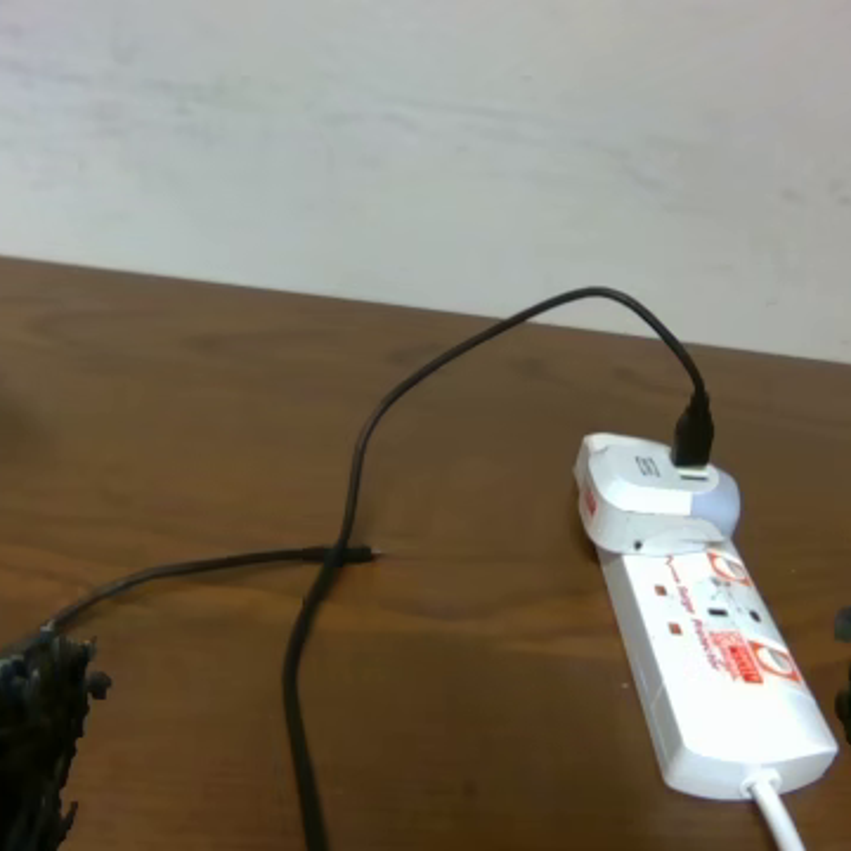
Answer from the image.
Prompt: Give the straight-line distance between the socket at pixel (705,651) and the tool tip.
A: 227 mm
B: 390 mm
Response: A

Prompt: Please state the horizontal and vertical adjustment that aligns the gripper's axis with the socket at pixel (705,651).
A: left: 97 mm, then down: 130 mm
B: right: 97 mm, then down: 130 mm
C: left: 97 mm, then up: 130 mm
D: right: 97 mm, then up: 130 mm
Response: B

